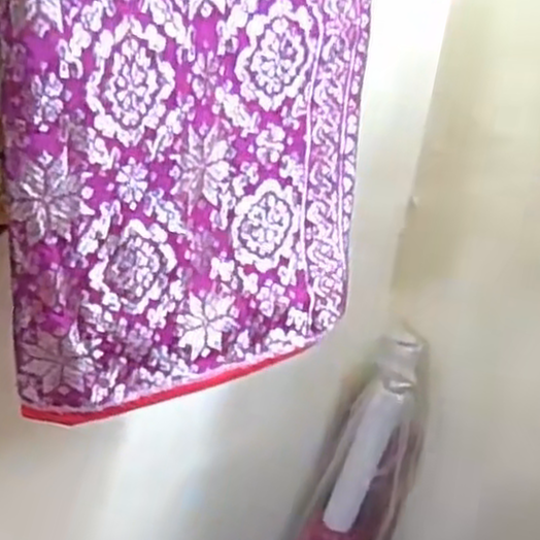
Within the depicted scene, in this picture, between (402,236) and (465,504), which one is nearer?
(402,236)

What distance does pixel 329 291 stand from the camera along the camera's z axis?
1.585 feet

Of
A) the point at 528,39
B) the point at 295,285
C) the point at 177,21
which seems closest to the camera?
the point at 177,21

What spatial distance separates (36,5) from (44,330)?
15.8cm

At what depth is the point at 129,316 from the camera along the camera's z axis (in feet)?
1.34

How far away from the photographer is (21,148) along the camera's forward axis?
0.33 metres

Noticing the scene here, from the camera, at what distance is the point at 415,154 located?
0.77m

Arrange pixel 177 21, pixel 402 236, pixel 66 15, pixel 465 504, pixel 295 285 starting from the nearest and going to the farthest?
pixel 66 15 → pixel 177 21 → pixel 295 285 → pixel 402 236 → pixel 465 504

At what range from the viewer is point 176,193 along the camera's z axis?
390 mm

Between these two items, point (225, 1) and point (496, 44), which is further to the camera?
point (496, 44)

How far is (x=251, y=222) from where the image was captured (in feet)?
1.44

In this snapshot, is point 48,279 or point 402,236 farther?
point 402,236

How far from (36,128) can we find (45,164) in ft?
0.06

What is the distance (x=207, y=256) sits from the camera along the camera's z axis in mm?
424

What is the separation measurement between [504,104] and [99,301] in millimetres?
440

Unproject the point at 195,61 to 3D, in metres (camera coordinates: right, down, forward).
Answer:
(-0.035, -0.098, 0.365)

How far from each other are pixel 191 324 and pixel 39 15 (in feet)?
0.63

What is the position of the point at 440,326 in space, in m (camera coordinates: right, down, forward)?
(0.169, 0.056, 0.808)

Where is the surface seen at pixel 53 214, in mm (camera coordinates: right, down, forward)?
(-98, -25, 350)

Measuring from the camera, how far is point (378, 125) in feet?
2.55

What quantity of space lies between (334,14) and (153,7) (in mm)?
110

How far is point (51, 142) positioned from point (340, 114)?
176 millimetres

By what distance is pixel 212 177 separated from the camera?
40.5 cm
